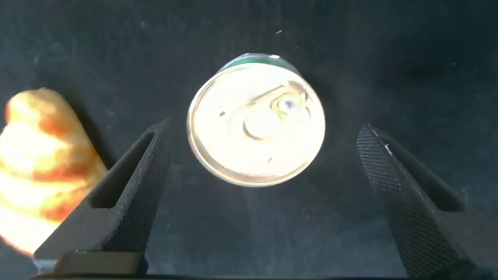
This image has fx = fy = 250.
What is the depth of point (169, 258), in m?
0.233
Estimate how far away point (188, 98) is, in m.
0.153
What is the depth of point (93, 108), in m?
0.160
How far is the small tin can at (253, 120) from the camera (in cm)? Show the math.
Physical span ≈ 6.9 cm
Endpoints: (213, 77), (300, 172)
Span in pixels = √((300 - 213)² + (172 - 77)²) = 129 px
Depth = focal length · physical span / span in pixels = 250 · 6.9 / 129 = 13.4 cm
